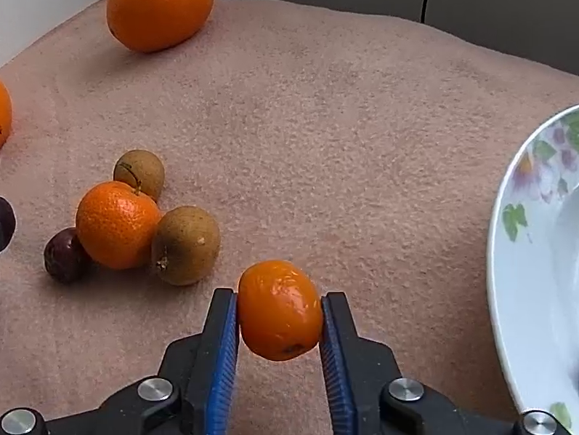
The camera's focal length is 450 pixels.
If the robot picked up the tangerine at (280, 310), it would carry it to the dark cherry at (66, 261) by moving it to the left in the frame.
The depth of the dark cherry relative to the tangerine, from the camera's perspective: farther.
